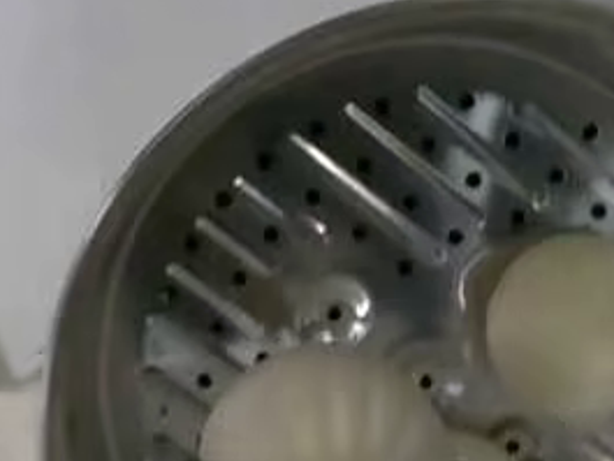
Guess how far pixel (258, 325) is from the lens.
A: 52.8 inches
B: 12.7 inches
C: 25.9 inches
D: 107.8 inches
B
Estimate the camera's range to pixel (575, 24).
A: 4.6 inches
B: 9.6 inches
B
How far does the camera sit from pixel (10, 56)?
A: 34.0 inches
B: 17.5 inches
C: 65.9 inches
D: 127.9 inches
B
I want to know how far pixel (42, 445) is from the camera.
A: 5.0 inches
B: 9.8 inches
B
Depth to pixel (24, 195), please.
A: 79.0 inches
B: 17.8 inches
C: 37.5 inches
B
